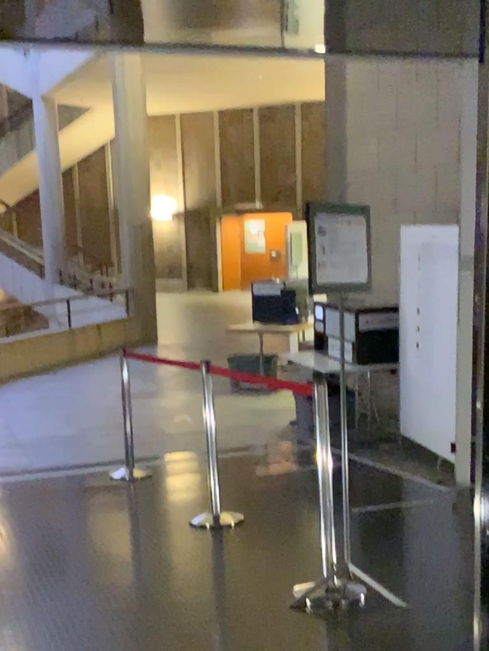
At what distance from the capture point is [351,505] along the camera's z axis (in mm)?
4617

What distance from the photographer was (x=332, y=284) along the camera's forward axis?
15.3 feet

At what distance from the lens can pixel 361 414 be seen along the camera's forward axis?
4649 mm

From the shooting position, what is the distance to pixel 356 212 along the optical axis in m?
4.63

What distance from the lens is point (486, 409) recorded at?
7.15 feet
